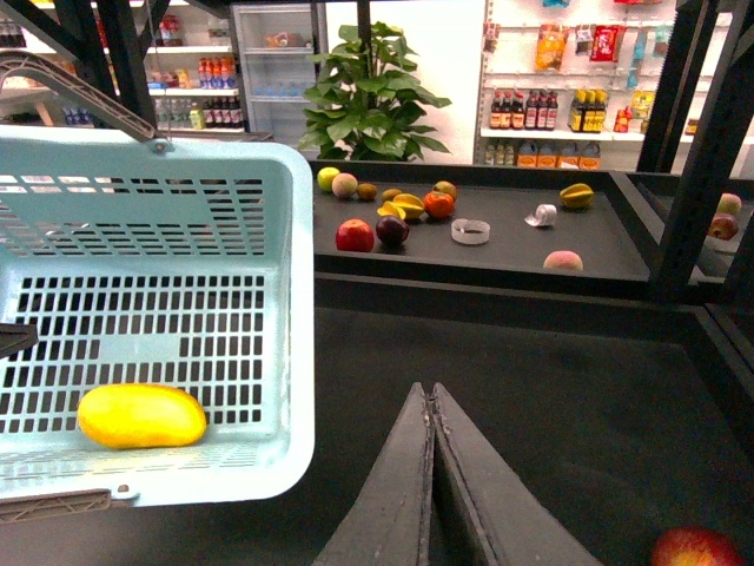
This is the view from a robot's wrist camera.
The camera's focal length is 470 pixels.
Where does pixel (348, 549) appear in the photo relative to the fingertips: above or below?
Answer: below
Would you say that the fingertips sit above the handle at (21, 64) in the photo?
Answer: no
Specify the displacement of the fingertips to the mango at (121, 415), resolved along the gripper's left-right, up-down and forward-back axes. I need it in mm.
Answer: 242 left / 242 down / 233 forward
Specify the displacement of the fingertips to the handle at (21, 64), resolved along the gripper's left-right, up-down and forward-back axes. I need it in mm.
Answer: 228 left / 46 up / 241 forward
